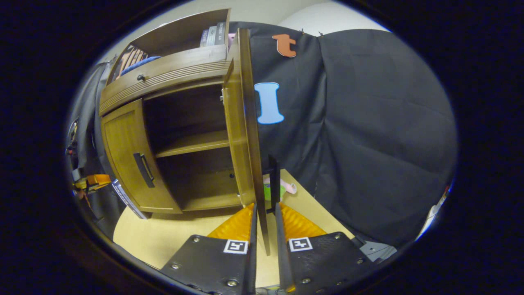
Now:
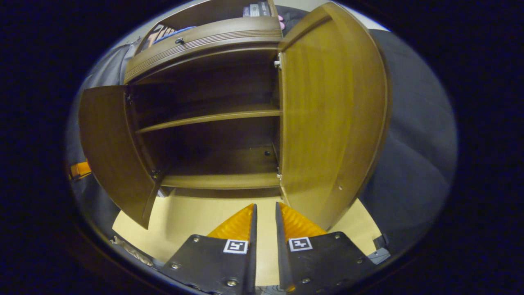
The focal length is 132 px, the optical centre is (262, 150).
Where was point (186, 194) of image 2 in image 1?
[165, 217]
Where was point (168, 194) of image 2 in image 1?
[149, 216]
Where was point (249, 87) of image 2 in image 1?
[209, 113]
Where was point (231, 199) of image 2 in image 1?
[204, 218]
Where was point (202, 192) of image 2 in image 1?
[179, 214]
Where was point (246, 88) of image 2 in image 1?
[206, 114]
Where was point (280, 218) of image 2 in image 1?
on the gripper
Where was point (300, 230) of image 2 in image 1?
on the gripper
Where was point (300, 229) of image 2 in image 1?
on the gripper
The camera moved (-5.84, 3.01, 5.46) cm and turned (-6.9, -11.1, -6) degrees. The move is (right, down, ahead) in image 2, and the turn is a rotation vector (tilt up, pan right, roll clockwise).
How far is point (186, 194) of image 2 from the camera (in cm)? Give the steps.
In image 1: (165, 217)
Lens distortion: too large to triangulate
Depth ~ 51.3 cm
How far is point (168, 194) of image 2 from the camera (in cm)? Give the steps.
In image 1: (149, 216)
Lens distortion: too large to triangulate
Depth ~ 49.4 cm
